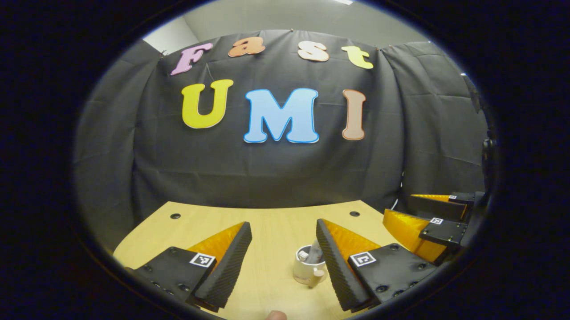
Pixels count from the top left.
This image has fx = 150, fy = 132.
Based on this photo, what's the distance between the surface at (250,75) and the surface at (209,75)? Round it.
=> roughly 22 cm
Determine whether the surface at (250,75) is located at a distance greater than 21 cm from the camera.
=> yep
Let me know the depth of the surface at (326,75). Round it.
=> roughly 55 cm
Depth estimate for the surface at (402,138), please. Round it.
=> roughly 58 cm
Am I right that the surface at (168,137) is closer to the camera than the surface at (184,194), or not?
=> yep
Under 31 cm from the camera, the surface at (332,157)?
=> nope
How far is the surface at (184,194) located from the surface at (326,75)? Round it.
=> roughly 103 cm
